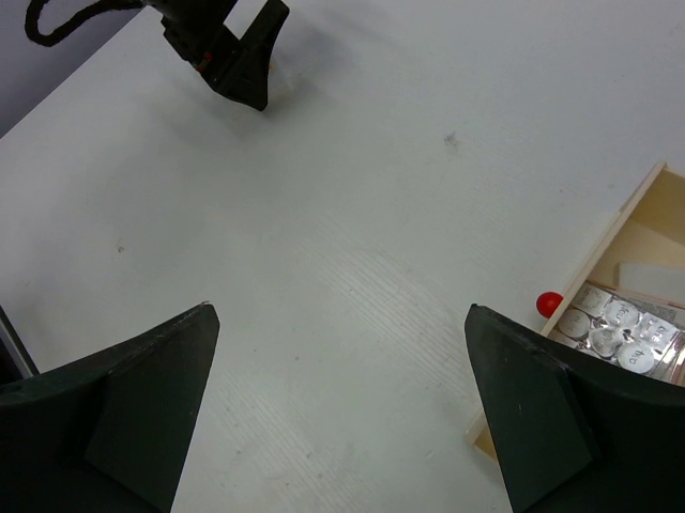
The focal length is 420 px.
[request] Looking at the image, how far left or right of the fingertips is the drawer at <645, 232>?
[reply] 24.0 cm right
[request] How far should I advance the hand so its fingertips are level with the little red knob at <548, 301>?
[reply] approx. 8.6 cm
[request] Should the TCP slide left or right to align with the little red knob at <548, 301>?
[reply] right
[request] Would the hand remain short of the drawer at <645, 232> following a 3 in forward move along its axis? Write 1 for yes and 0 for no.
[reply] 1
